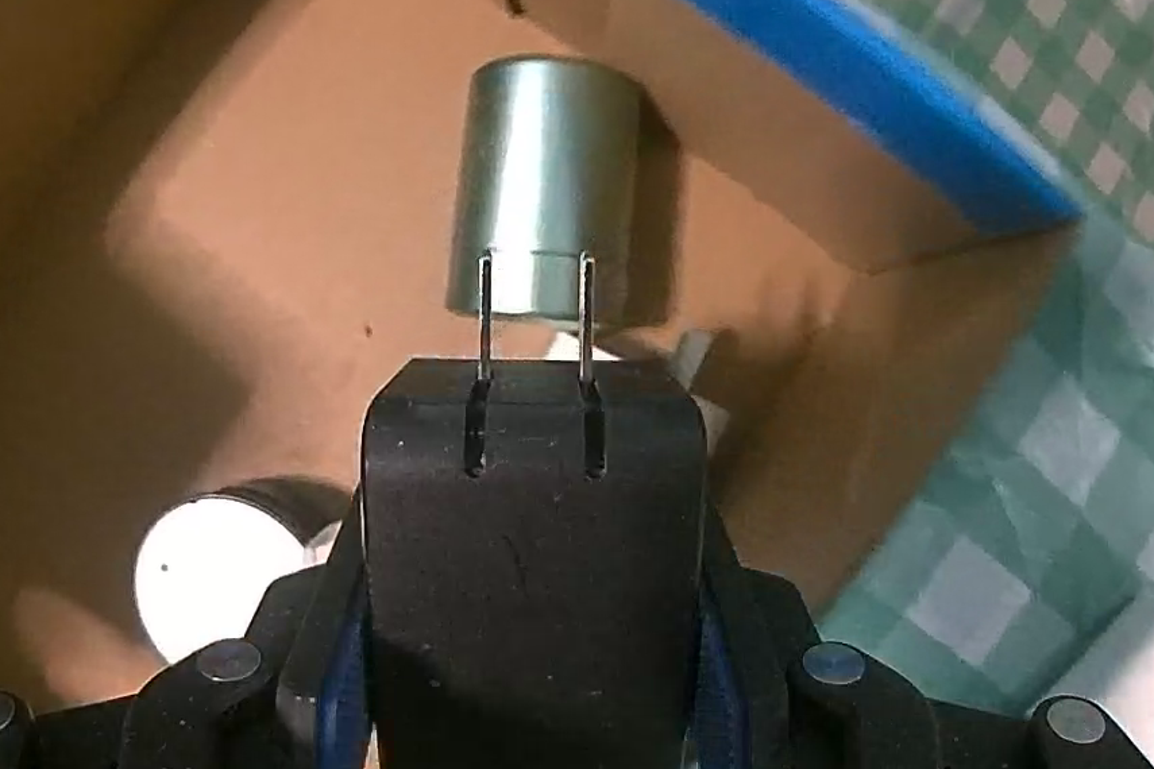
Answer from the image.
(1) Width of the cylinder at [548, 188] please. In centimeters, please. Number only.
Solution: 4.2
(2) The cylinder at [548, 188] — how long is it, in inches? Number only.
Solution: 2.4
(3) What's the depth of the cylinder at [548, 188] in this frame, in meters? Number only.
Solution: 0.191
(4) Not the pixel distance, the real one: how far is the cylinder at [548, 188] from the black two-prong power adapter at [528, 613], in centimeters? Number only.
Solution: 12.2
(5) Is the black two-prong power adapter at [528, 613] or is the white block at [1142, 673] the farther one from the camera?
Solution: white block
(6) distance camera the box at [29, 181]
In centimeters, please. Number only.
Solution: 22.9
